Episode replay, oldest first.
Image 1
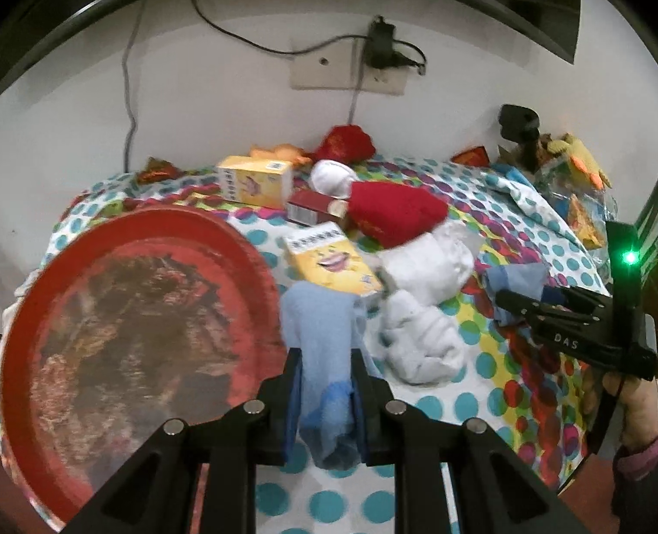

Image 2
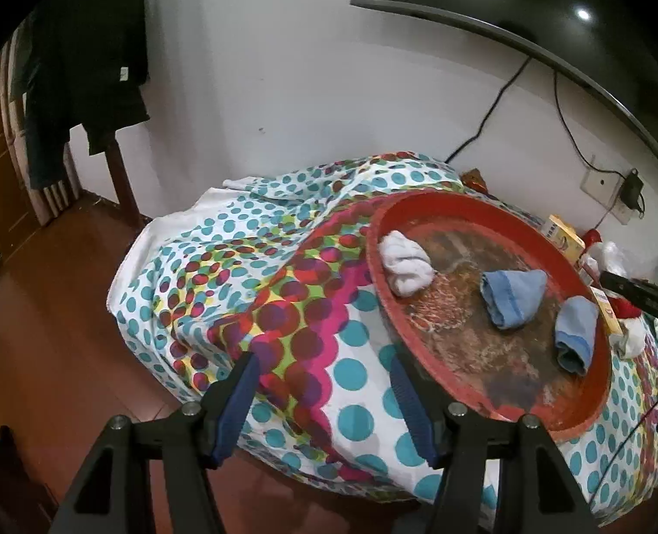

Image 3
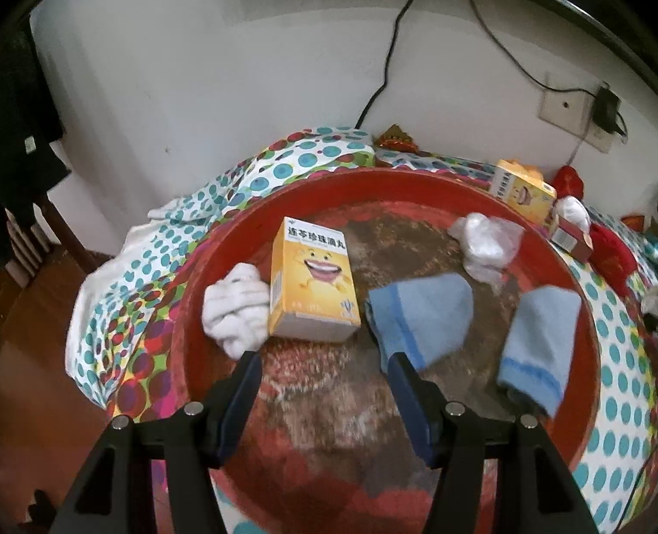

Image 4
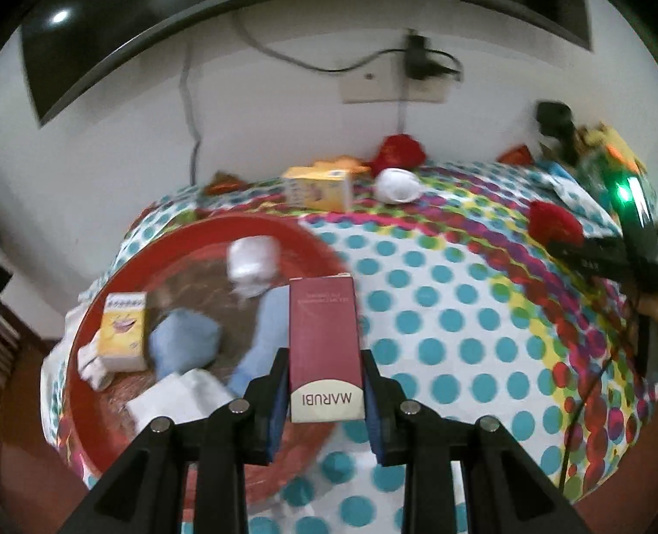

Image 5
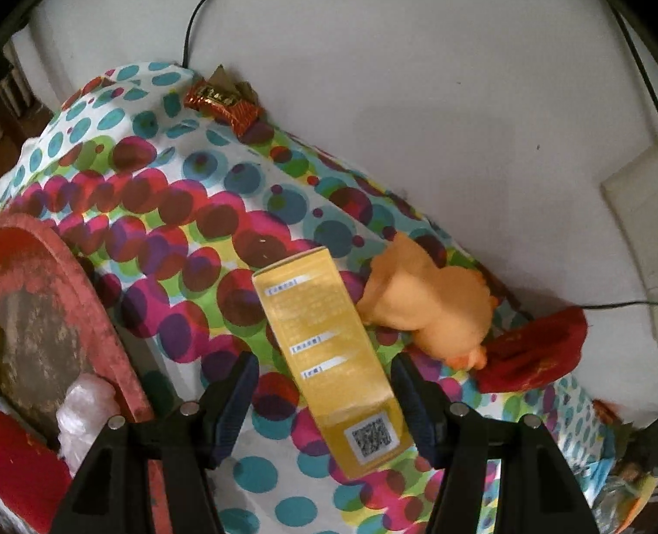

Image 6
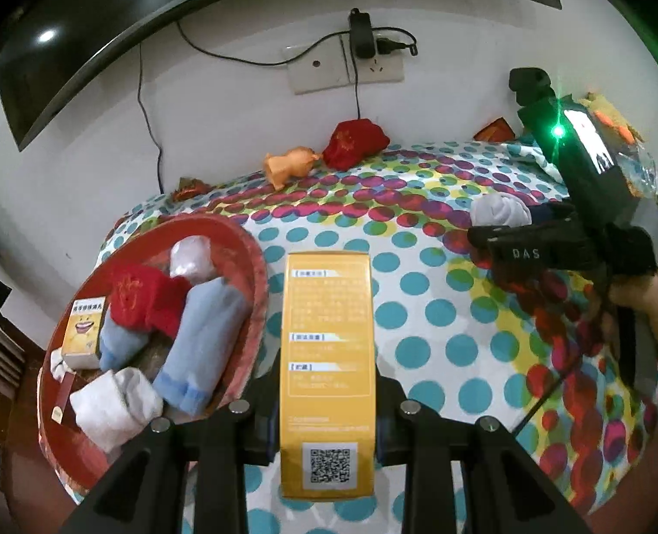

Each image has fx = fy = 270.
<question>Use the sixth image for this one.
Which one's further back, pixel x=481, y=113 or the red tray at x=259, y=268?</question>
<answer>pixel x=481, y=113</answer>
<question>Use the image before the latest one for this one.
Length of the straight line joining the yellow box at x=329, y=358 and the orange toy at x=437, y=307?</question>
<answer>0.056 meters</answer>
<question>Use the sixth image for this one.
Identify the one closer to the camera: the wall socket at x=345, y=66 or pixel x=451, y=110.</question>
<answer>the wall socket at x=345, y=66</answer>
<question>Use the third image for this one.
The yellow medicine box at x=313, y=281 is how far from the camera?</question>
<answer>0.164 meters</answer>
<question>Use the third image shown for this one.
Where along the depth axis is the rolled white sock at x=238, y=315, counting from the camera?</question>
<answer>0.161 meters</answer>
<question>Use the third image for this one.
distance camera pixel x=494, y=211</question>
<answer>0.231 meters</answer>
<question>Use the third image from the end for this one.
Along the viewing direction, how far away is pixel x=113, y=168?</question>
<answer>0.375 meters</answer>
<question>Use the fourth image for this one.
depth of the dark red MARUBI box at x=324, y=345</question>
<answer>0.098 meters</answer>
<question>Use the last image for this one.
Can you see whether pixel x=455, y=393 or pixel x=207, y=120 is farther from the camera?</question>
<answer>pixel x=207, y=120</answer>
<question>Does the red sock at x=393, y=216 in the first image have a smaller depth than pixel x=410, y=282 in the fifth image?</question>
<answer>no</answer>
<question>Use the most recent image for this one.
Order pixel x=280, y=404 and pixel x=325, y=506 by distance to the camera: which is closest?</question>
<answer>pixel x=280, y=404</answer>
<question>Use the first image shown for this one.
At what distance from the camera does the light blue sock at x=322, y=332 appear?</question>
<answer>0.105 meters</answer>
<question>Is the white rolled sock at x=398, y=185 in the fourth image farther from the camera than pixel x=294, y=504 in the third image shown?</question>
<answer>yes</answer>
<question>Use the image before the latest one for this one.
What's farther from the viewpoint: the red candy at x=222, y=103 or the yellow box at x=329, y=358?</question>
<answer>the red candy</answer>
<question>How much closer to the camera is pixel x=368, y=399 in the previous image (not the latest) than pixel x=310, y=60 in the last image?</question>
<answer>0.214 meters</answer>
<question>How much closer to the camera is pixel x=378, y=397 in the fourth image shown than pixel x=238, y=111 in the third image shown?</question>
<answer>0.331 meters</answer>
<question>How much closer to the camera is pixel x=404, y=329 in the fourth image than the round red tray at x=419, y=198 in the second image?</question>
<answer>0.097 meters</answer>
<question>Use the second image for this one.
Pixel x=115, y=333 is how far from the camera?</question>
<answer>0.770 meters</answer>
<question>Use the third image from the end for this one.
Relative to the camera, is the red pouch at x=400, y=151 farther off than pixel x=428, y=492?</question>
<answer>yes</answer>
